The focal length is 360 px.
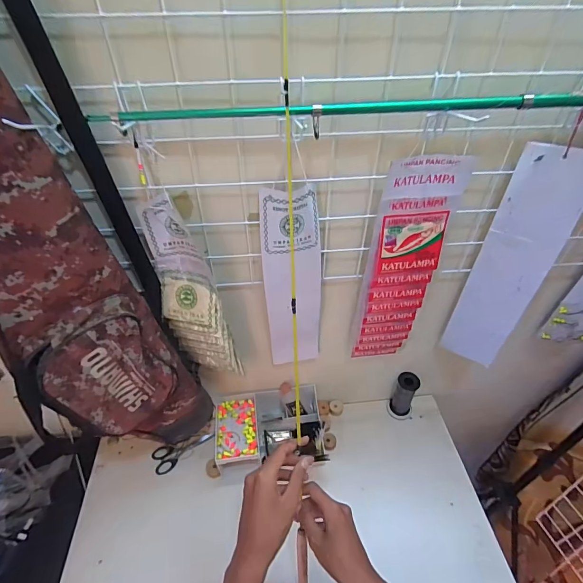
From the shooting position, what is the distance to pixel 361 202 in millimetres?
513

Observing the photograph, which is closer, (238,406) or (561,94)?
(561,94)

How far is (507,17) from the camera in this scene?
380 mm

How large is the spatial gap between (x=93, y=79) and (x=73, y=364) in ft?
1.113

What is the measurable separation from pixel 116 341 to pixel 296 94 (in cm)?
38.7

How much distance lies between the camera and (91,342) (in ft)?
1.508

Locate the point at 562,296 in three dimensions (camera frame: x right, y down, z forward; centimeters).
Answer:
(52.3, 1.1, 68.7)

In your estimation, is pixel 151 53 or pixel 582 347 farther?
pixel 582 347

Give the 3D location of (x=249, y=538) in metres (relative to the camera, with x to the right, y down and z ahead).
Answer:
(-0.049, 0.286, 0.412)

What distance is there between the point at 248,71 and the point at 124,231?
26.0cm

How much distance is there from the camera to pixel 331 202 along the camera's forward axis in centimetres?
51.2

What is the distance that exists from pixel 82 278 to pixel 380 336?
1.667 ft

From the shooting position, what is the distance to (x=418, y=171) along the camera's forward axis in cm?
47.5

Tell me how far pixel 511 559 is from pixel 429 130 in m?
1.205

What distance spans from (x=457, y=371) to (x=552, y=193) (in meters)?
0.569

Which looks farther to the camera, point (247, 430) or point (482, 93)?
point (247, 430)

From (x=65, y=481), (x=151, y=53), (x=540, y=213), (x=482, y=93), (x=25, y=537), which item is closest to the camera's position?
(x=151, y=53)

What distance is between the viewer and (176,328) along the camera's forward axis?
0.584m

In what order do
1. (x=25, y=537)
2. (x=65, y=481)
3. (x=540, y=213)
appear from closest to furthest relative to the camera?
1. (x=540, y=213)
2. (x=25, y=537)
3. (x=65, y=481)

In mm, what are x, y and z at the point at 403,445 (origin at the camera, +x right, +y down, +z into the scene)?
(258, 354, 817)

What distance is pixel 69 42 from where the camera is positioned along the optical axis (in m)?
0.357

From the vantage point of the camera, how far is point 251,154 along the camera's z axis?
454 mm

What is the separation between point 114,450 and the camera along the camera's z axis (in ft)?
2.692
